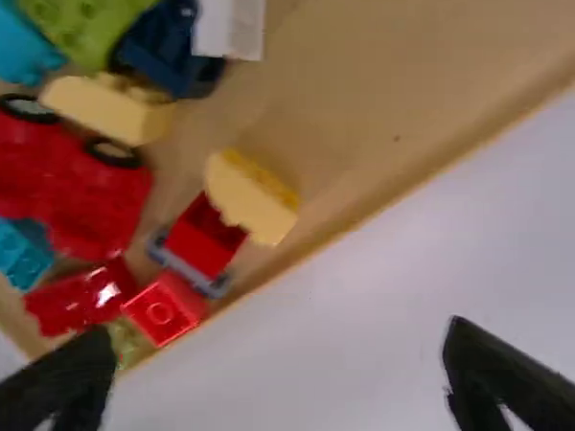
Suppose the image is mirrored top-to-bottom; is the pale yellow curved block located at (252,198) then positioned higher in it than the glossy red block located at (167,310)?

no

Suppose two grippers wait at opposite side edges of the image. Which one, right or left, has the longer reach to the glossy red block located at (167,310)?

right

